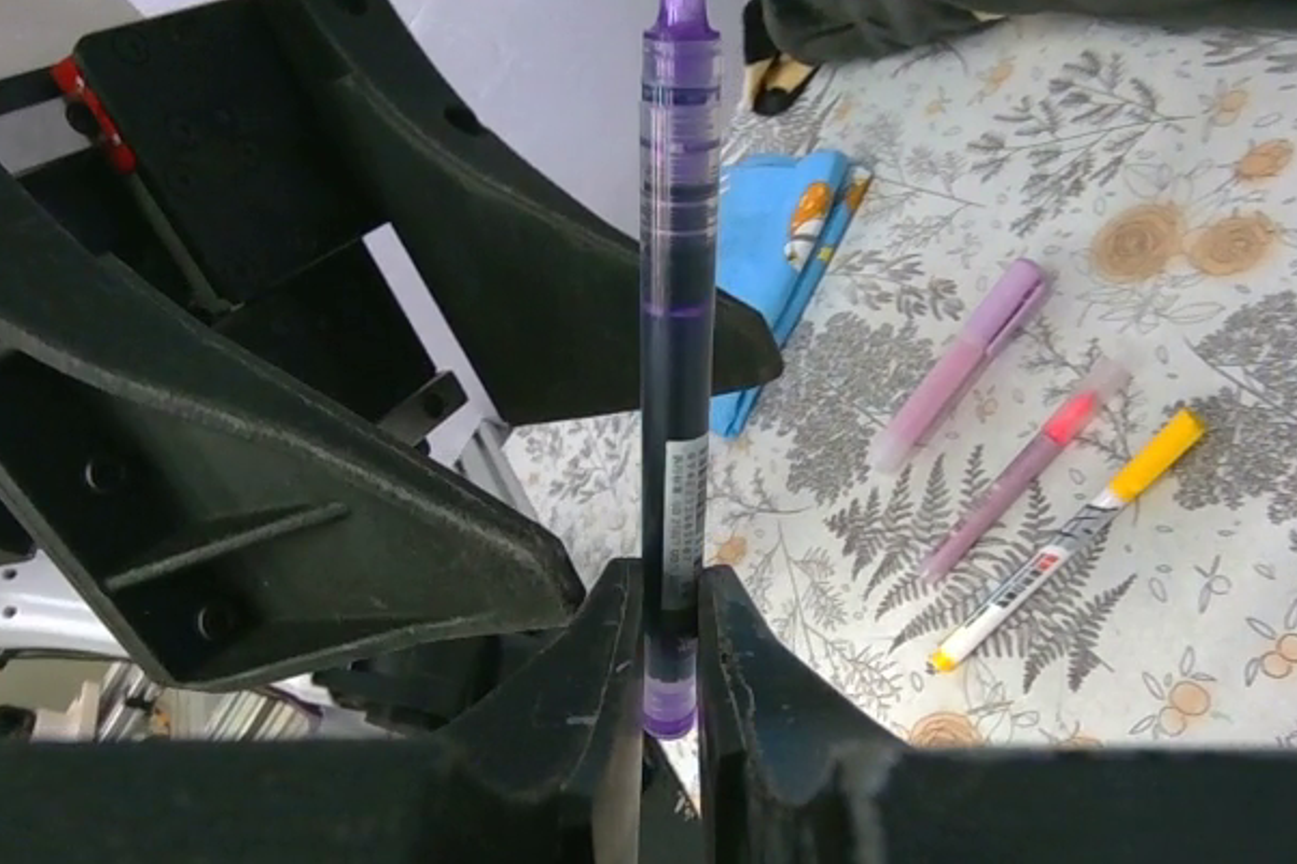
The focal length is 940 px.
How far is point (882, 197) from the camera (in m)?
0.538
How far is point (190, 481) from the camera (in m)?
0.146
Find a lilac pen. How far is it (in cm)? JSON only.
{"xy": [679, 115], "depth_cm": 10.7}
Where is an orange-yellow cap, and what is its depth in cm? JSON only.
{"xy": [1181, 434], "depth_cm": 34.8}
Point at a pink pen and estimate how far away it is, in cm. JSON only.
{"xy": [1022, 291], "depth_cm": 41.9}
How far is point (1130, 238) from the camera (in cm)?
40.8
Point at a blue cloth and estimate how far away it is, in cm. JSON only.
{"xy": [781, 229], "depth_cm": 56.2}
